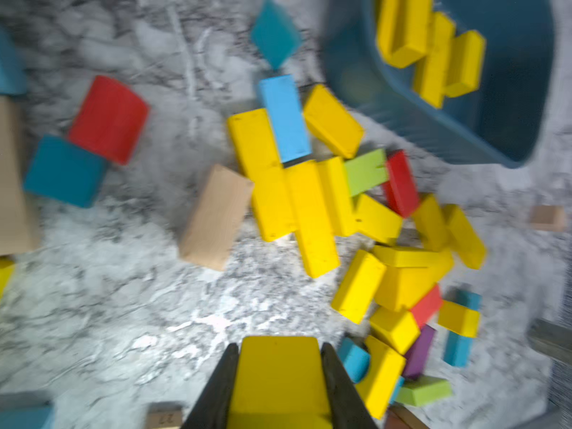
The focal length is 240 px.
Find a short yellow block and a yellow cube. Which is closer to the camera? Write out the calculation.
Short yellow block: pixel (334, 127), depth ≈ 19.7 cm
Yellow cube: pixel (394, 325), depth ≈ 22.7 cm
Comparison: 19.7 < 22.7
Answer: short yellow block
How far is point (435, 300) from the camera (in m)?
0.269
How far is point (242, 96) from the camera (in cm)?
17.8
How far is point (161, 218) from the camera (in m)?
0.162
